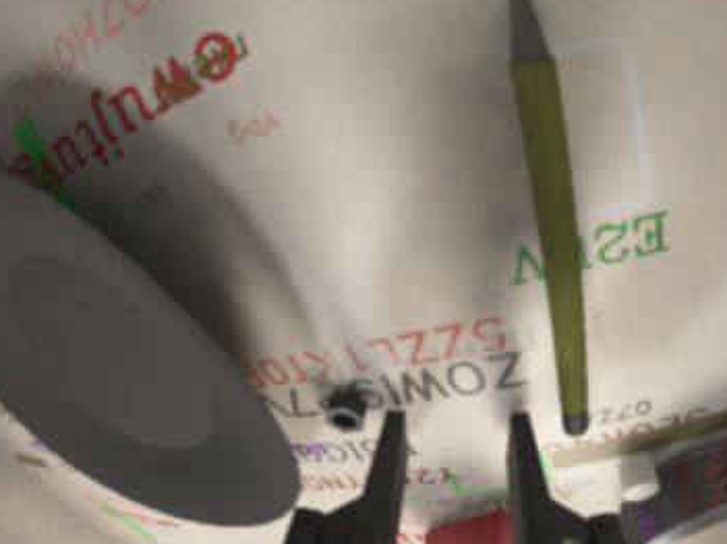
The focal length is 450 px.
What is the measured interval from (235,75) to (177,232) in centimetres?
4.8

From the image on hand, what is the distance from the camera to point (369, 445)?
0.522 feet

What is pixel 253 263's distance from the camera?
0.119m

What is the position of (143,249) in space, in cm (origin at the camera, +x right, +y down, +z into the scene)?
(-6.6, -0.7, 12.6)

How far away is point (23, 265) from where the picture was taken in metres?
0.140

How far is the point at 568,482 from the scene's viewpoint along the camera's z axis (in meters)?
0.156

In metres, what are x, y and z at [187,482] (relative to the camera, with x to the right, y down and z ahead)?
(-0.088, 0.099, 0.191)

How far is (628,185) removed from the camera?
85 millimetres

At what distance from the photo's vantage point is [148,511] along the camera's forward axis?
0.913 ft

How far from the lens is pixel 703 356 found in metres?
0.107

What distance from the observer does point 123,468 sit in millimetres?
200

